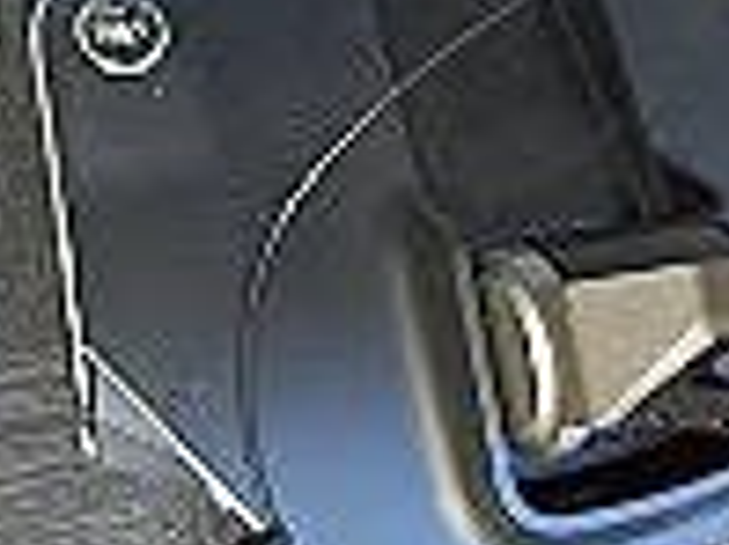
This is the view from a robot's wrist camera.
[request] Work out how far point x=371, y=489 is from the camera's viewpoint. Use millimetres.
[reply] I'd say 393 mm.
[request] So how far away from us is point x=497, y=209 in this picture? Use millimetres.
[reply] It's roughly 486 mm from the lens.
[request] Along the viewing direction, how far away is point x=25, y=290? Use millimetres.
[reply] 631 mm from the camera.
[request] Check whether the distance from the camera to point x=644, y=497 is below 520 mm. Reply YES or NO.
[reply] YES
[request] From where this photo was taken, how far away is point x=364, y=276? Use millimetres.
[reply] That's 424 mm.
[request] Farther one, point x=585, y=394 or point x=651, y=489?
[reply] I'd go with point x=651, y=489.
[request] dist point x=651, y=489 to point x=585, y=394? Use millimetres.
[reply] Just about 146 mm.
